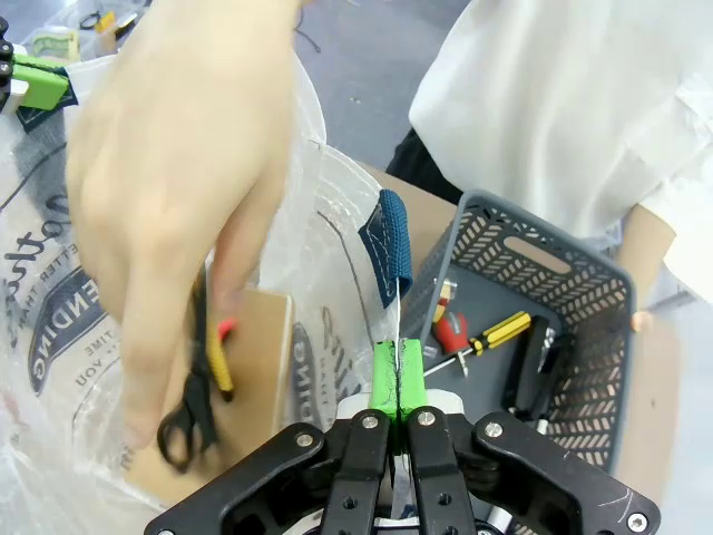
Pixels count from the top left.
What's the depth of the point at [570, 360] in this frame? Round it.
I'd say 0.50 m.
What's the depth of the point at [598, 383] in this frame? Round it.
I'd say 0.44 m.
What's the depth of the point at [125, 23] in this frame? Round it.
I'd say 0.99 m.
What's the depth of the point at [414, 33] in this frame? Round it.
I'd say 2.36 m.
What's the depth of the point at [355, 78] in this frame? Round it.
I'd say 1.95 m.
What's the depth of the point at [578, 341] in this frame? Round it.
I'd say 0.50 m.
